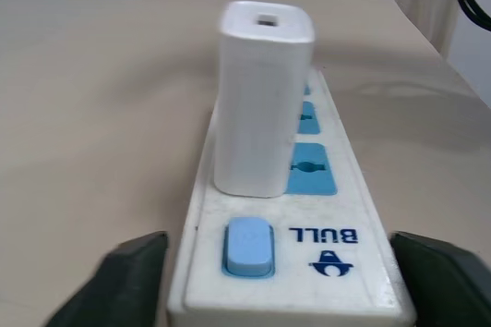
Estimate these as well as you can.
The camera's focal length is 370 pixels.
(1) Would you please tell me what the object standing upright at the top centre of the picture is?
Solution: A white plug-in charger
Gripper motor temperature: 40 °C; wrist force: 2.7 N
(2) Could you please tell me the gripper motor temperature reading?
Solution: 40 °C
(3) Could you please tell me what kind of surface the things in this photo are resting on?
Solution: They are resting on a plain, smooth, beige or light greyish surface.
(4) Determine the physical width of the blue switch located at column 249, row 246.
Solution: Side to side, the width of the blue switch located at column 249, row 246 is about 1.3 cm.
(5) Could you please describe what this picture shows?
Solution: A white power strip with blue sockets and a blue button lies on a pale surface with a white charger plugged into it, while dark gripper fingers sit on either side.
